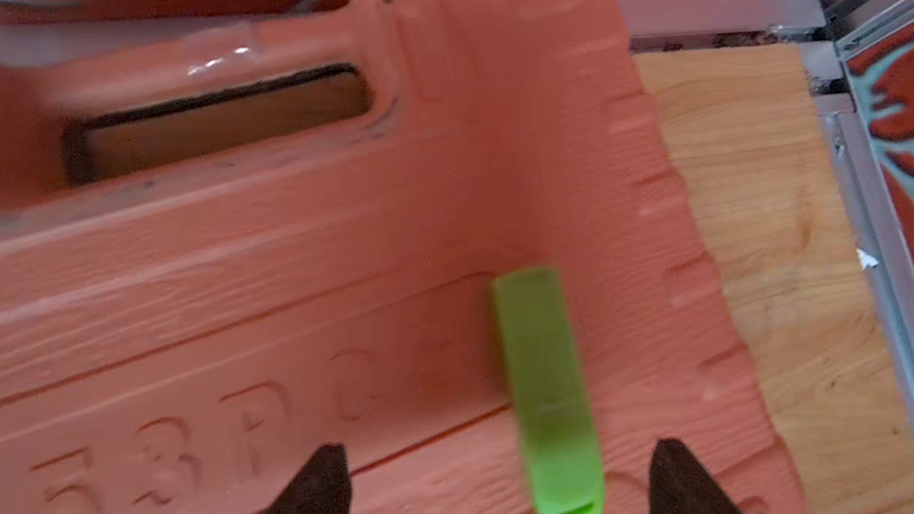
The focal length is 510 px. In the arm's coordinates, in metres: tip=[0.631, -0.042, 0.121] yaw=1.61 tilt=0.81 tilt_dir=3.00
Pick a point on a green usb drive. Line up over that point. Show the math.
Green usb drive: pixel (544, 383)
Where the gripper would land: (478, 443)
Error right in the image ≈ 0.016 m
Error up in the image ≈ 0.013 m
Image right, in the arm's axes = (cos(yaw), sin(yaw)) = (cos(1.61), sin(1.61)) = (-0.039, 0.999)
Image up, in the arm's axes = (-sin(yaw), cos(yaw)) = (-0.999, -0.039)
Move = error right × image right + error up × image up = 0.016 × (-0.039, 0.999) + 0.013 × (-0.999, -0.039) = (-0.014, 0.015) m
Target = tip + move = (0.631, -0.042) + (-0.014, 0.015) = (0.617, -0.027) m
Length of the move = √((-0.014)² + 0.015²) = 0.021 m
Already lined up (within 0.02 m)? 0.021 ≥ 0.02, so no
